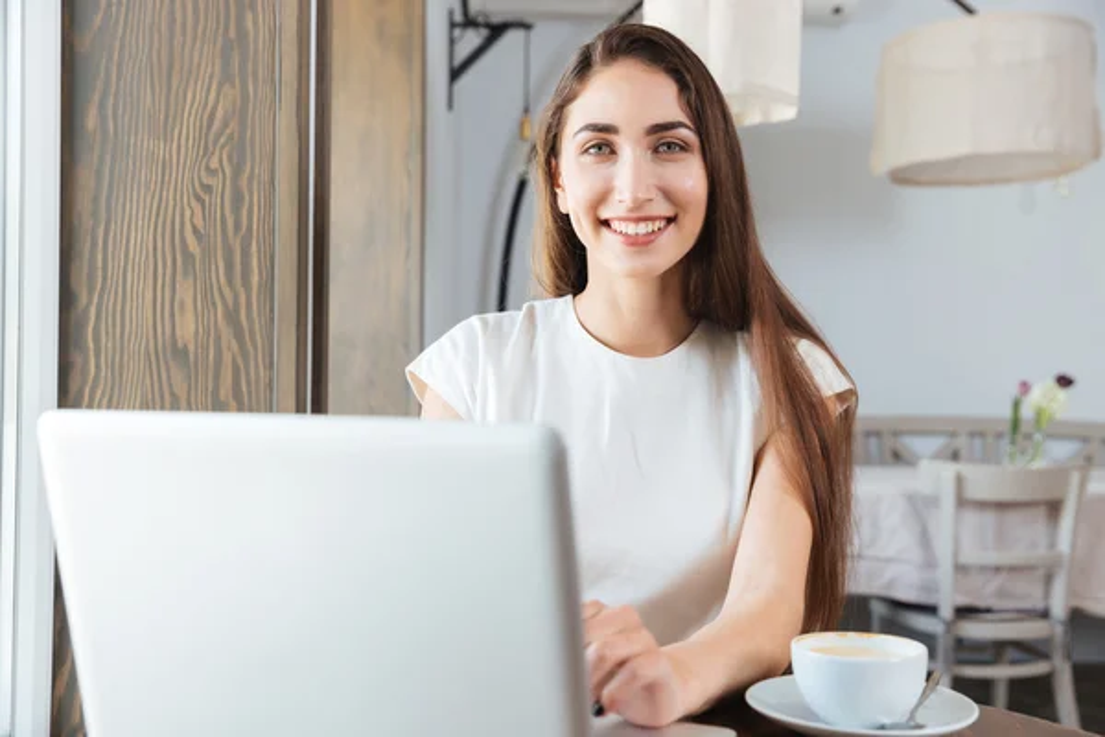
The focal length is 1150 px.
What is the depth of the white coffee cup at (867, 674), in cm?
67.4
